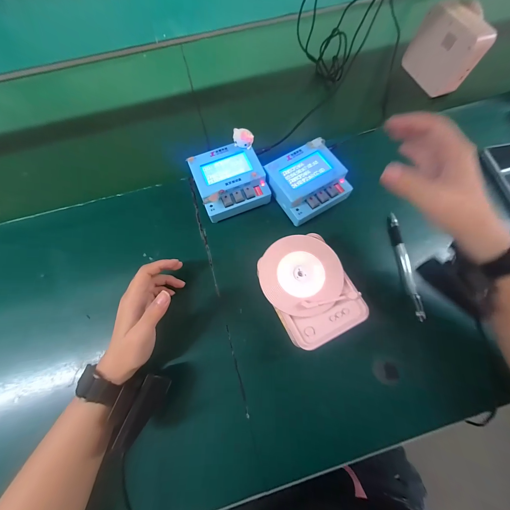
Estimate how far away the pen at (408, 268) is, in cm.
31.5
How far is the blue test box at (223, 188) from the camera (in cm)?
33.8
